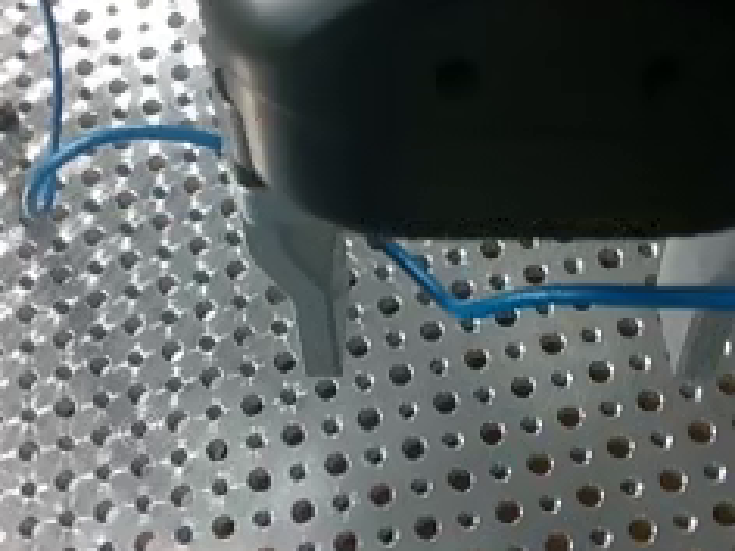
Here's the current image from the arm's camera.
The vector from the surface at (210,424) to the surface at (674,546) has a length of 16.9 cm.
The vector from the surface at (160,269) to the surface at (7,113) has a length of 10.9 cm.
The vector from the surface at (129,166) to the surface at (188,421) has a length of 11.8 cm.
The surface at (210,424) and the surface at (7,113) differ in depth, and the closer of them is the surface at (210,424).
